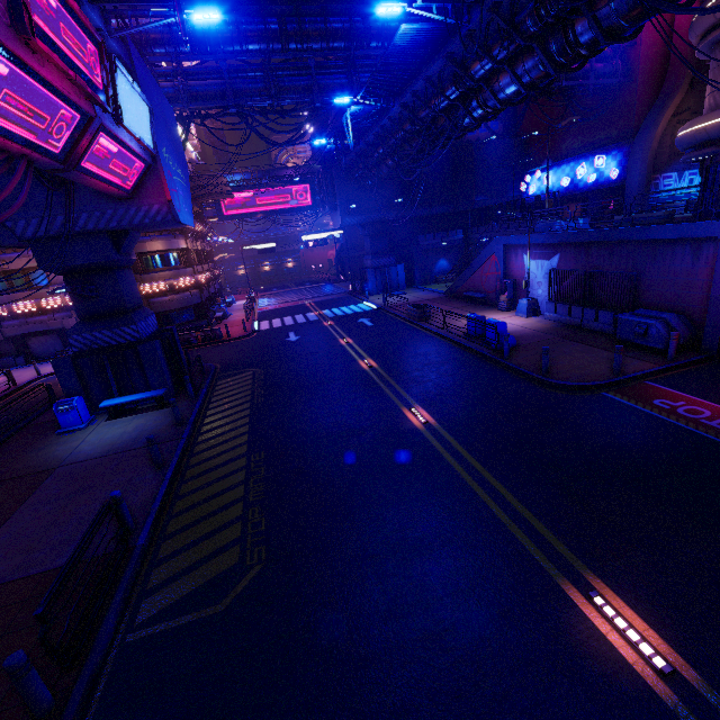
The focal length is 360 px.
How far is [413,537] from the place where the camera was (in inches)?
291

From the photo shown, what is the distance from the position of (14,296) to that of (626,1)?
37.1 m

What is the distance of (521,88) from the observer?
13.8 metres

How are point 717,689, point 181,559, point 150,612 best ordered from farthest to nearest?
point 181,559 → point 150,612 → point 717,689

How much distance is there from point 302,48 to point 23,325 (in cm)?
2770

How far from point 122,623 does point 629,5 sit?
60.8 feet

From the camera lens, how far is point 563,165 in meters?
32.9

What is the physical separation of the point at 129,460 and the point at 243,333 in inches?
690

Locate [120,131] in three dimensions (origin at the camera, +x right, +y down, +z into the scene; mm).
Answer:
(-6962, -6667, 10484)

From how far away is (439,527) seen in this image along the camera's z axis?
755cm

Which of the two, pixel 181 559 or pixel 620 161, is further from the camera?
pixel 620 161

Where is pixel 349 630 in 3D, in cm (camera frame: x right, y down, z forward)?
(-17, 435, 579)

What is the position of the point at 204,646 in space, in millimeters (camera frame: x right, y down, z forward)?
(-2539, 4666, 5867)

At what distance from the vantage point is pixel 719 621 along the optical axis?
17.1 feet

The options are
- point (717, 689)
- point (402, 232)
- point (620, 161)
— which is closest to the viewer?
point (717, 689)

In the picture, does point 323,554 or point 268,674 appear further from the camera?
point 323,554

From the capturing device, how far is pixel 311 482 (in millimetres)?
9578

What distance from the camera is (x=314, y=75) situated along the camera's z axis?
70.0 feet

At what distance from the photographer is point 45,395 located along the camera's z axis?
2030cm

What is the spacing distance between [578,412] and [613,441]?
1.68 metres

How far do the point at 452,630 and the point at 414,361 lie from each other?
494 inches

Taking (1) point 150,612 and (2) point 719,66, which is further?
(2) point 719,66

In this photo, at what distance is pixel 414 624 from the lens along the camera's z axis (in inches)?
226
